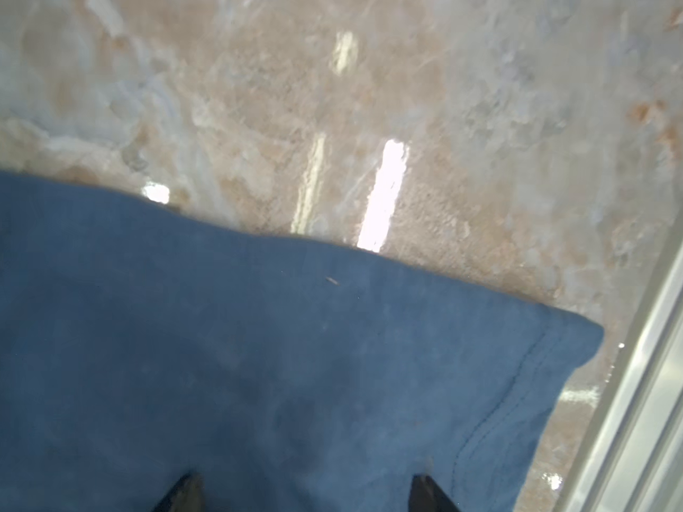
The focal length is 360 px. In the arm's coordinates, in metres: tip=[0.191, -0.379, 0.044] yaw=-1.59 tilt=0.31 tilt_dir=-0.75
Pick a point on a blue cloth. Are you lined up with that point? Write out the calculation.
Blue cloth: at (63, 344)
Spot straight below the gripper: (292, 423)
Error right in the image ~ -0.064 m
Error up in the image ~ 0.034 m
Image right, in the arm's axes = (cos(yaw), sin(yaw)) = (cos(-1.59), sin(-1.59)) = (-0.019, -1.000)
Image up, in the arm's axes = (-sin(yaw), cos(yaw)) = (1.000, -0.019)
Move = error right * image right + error up * image up = -0.064 * (-0.019, -1.000) + 0.034 * (1.000, -0.019) = (0.035, 0.063) m
New position = tip + move = (0.191, -0.379) + (0.035, 0.063) = (0.226, -0.316) m
Distance to move = sqrt(0.035**2 + 0.063**2) = 0.072 m
Lined up (within 0.02 m)? 0.072 >= 0.02, so no
